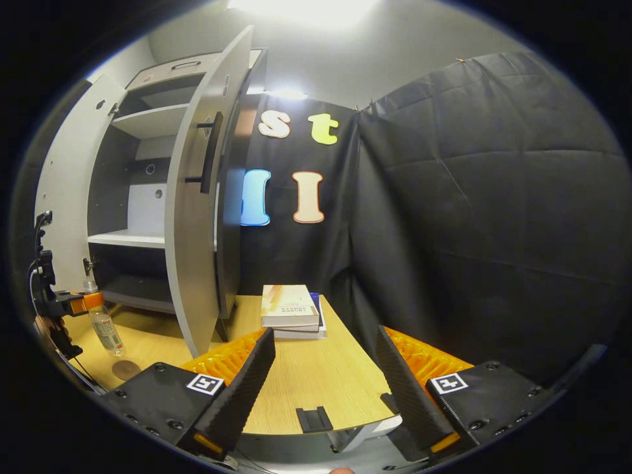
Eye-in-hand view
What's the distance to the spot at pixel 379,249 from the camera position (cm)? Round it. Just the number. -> 96
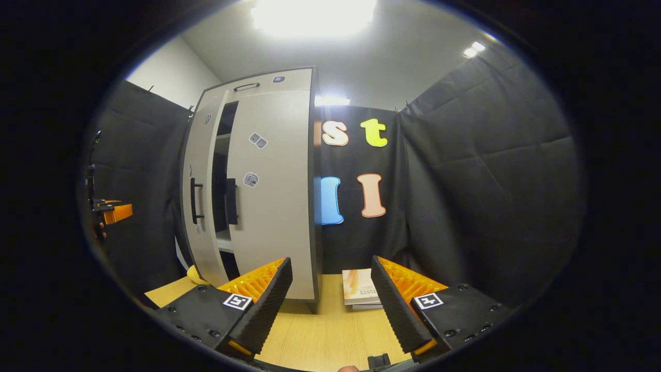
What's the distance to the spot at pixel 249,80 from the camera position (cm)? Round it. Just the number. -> 49
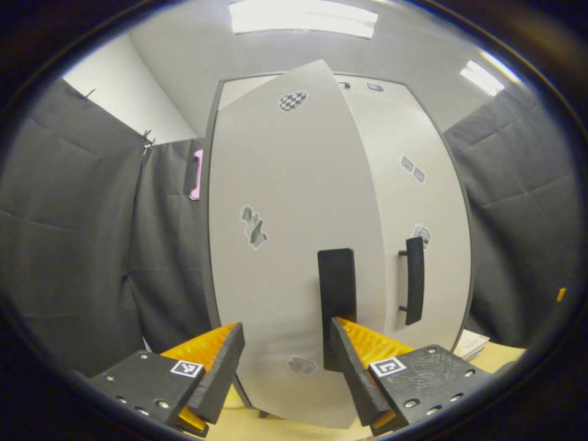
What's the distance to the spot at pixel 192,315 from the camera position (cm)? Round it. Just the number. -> 68
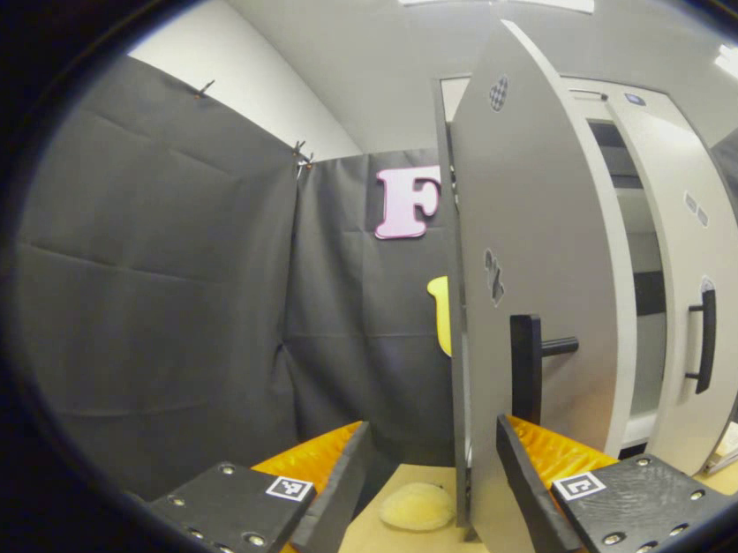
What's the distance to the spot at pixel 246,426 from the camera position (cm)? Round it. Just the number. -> 68
